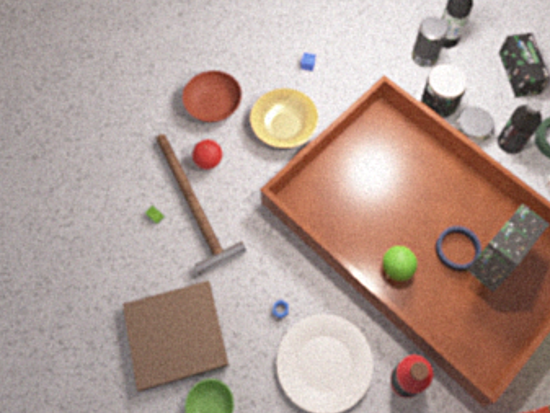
how far between the can at <430, 41> and the plate at <325, 364>
[feet]
=> 2.5
Next, the distance between the bottle at <521, 128> and point <106, 293>. [feet]
=> 3.1
How much is the distance from point <227, 79> to point <465, 190> in feet?
=> 2.0
